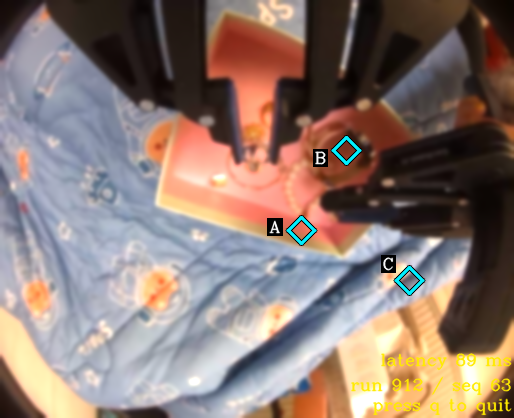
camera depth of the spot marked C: 242 mm
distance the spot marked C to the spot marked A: 230 mm
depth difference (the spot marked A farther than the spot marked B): 31 mm
